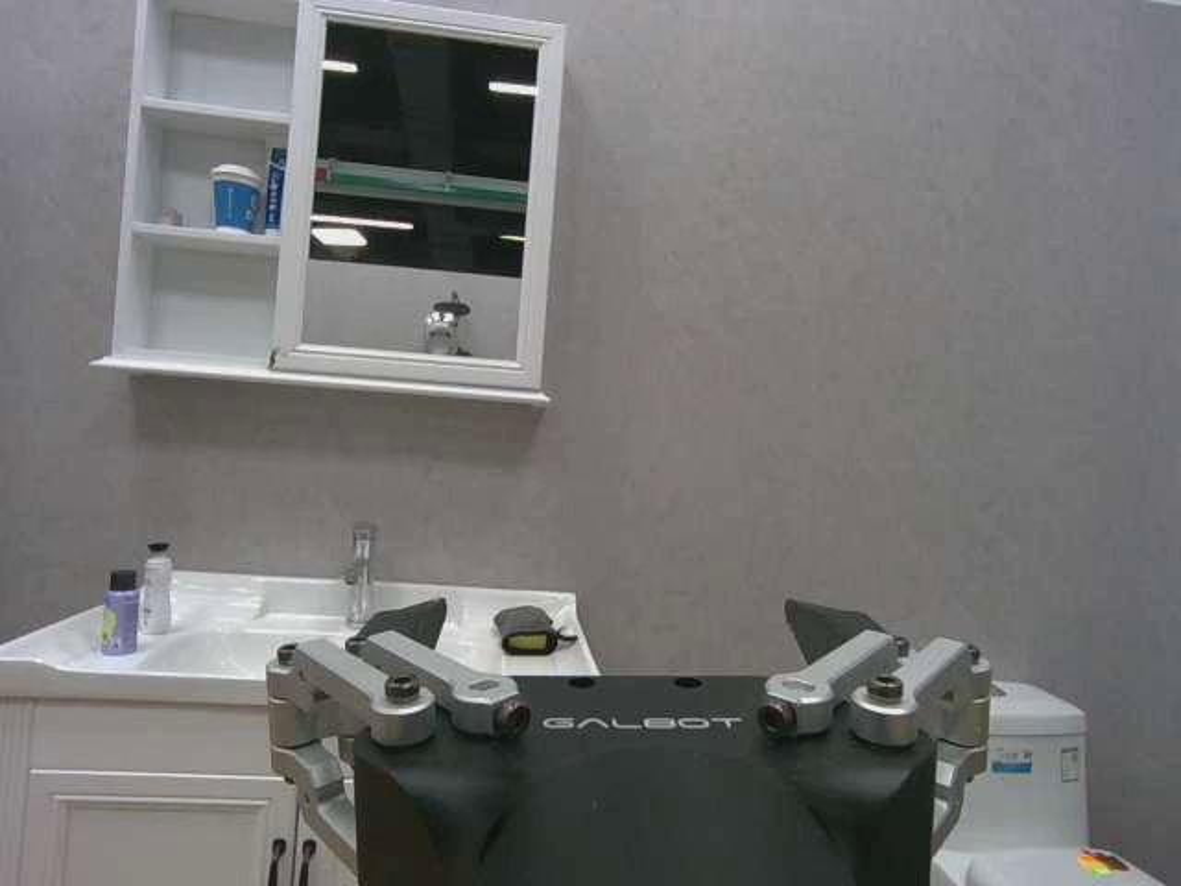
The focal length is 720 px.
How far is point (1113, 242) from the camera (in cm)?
150.1
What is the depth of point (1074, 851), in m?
1.32
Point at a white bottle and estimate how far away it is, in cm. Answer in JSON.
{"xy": [157, 587], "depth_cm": 114.7}
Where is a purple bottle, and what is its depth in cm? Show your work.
Pixel: (120, 615)
Edge pixels: (117, 656), (124, 570)
Apparent size = sqrt((124 - 117)^2 + (656 - 570)^2) = 86 px
Actual size: about 12.6 cm
Depth = focal length * actual size / apparent size = 720 * 12.6 / 86 = 105.5 cm
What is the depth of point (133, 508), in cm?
132.1
